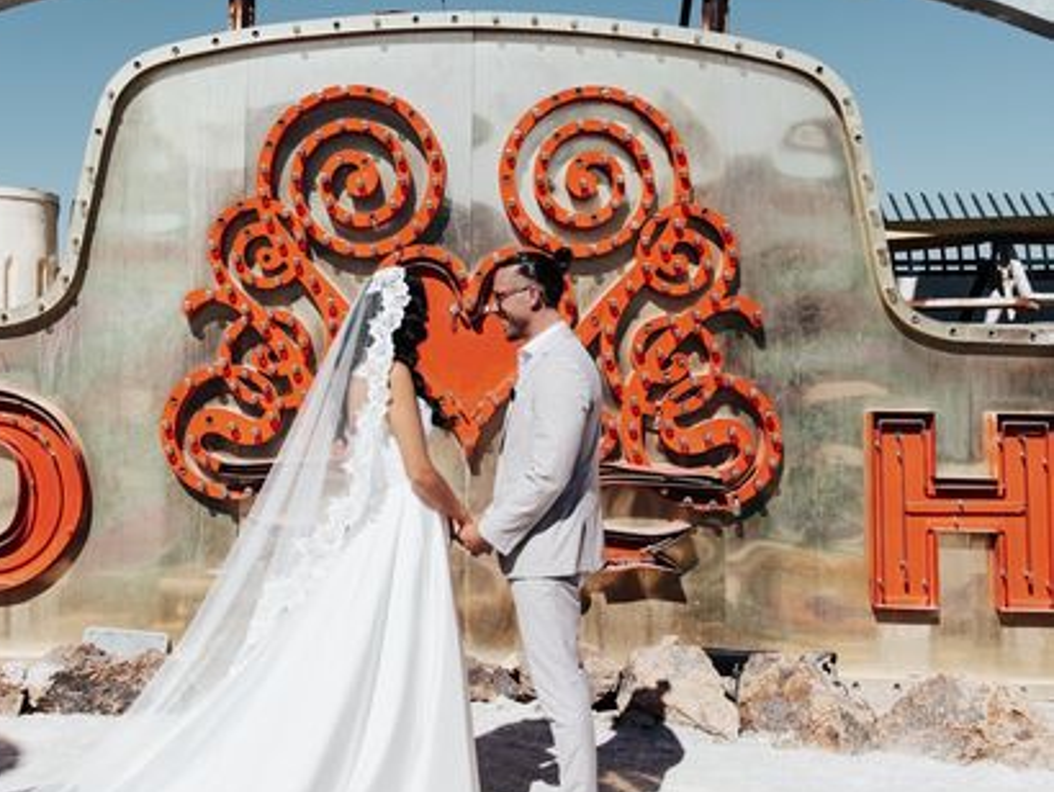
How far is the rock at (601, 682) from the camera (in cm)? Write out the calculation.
Endpoints: (599, 653), (599, 712)
Physical span ≈ 31.3 cm
Apparent span = 712 − 653 = 59 px
Focal length ≈ 1360 px
Distance = focal length × physical span / apparent span = 1360 × 31.3 / 59 = 721.5 cm
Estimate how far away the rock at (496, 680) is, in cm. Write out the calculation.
Endpoints: (468, 685), (532, 687)
Physical span ≈ 34.5 cm
Apparent span = √((532 − 468)² + (687 − 685)²) = 64 px
Distance = focal length × physical span / apparent span = 1360 × 34.5 / 64 = 733.1 cm
